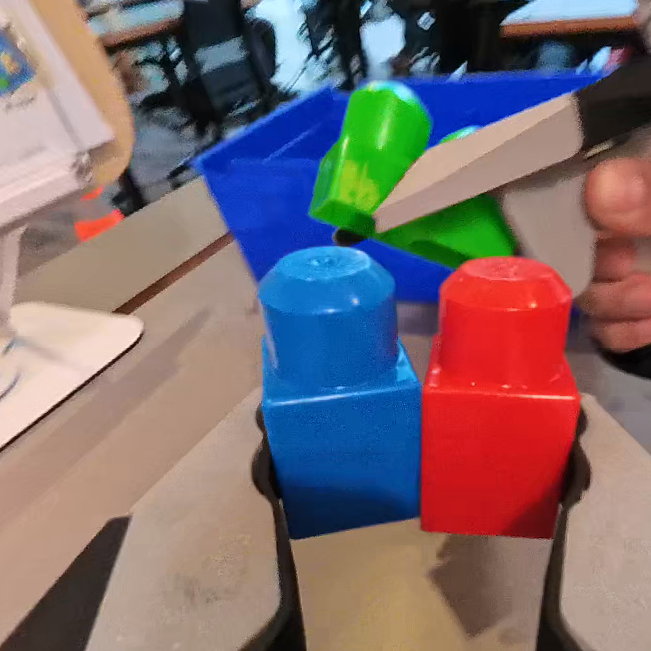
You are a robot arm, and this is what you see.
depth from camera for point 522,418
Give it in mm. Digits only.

97

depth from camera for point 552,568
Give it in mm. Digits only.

68

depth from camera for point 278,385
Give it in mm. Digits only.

108

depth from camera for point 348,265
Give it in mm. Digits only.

106

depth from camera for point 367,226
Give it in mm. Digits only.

169

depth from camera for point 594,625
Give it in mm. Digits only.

58

